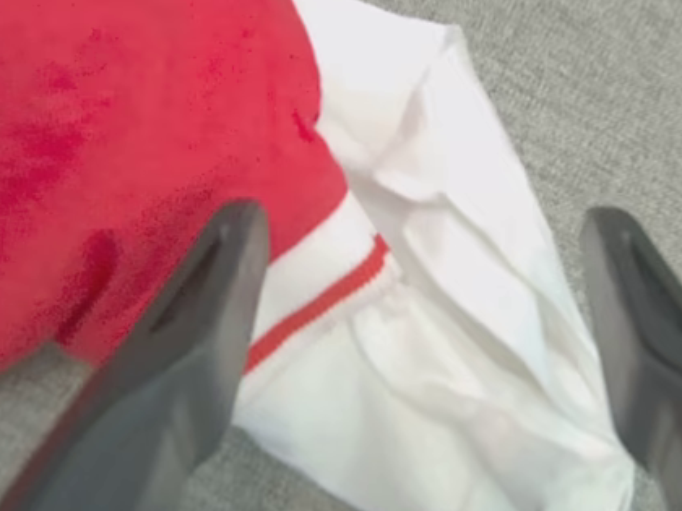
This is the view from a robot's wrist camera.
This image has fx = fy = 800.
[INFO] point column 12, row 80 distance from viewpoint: 0.104 m
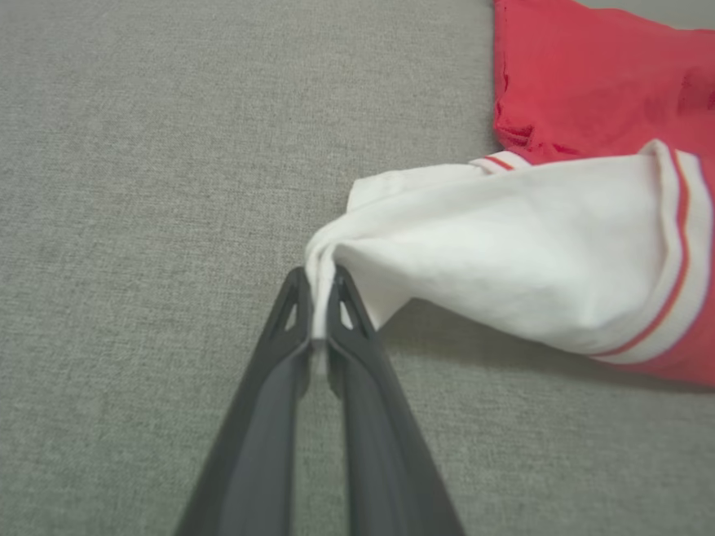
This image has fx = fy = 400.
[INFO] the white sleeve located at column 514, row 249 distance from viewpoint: 0.116 m
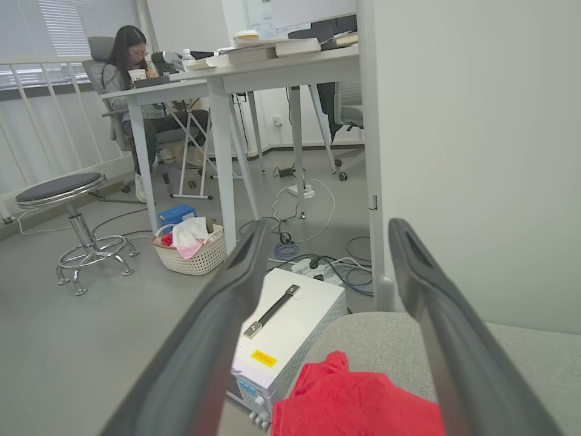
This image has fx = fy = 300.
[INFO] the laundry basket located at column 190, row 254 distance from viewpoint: 1.253 m
